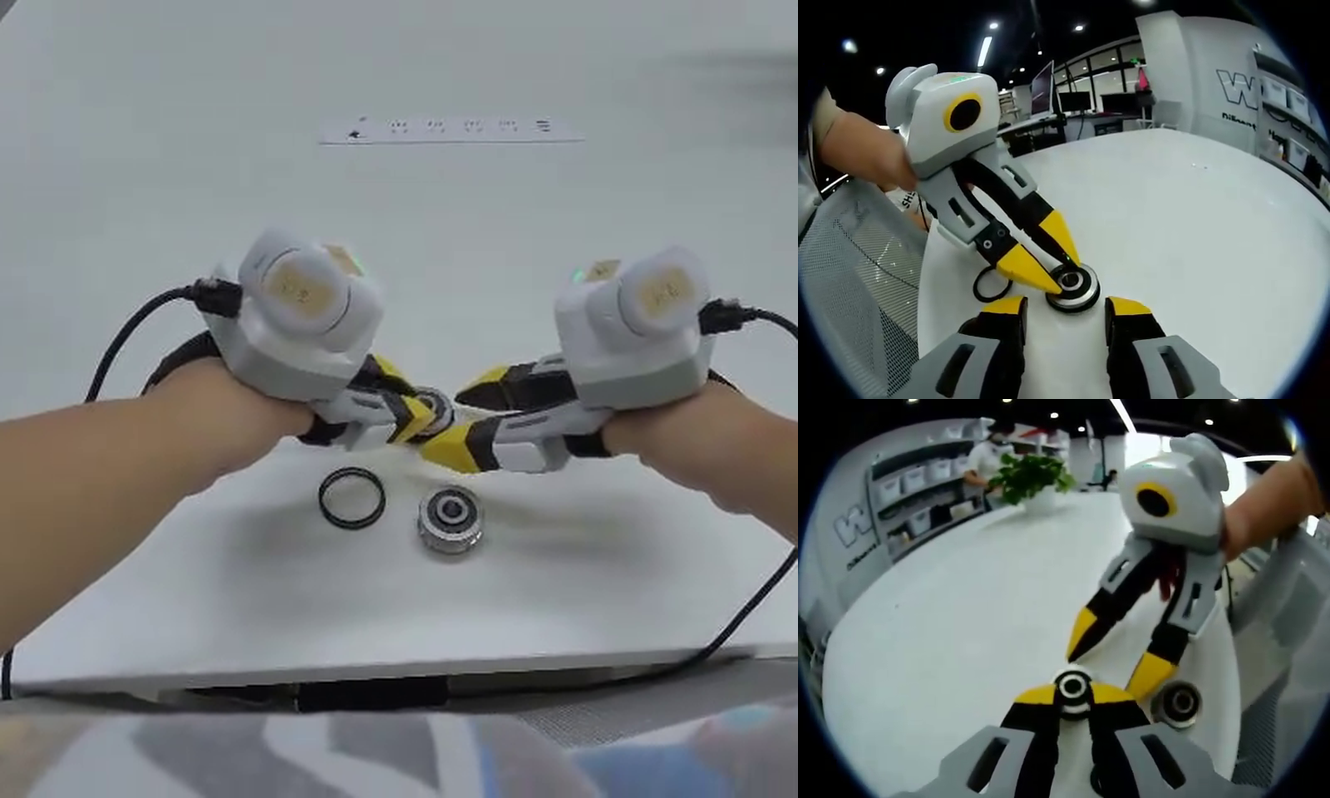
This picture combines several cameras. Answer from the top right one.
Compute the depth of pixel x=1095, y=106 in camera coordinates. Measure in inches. 114.3 in
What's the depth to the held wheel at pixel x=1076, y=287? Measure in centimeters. 12.2 cm
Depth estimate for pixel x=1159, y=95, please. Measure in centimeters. 157.0 cm
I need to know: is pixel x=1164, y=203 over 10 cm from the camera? Yes
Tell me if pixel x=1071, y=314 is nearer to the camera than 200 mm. Yes
